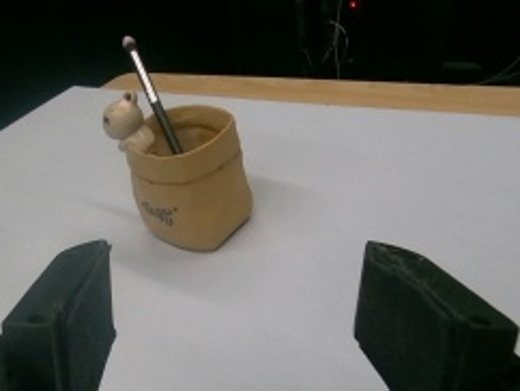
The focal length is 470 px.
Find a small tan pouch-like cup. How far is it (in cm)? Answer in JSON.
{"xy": [190, 187], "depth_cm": 29.0}
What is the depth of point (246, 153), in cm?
41.5
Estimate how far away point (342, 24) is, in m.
1.792
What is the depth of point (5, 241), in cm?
40.2
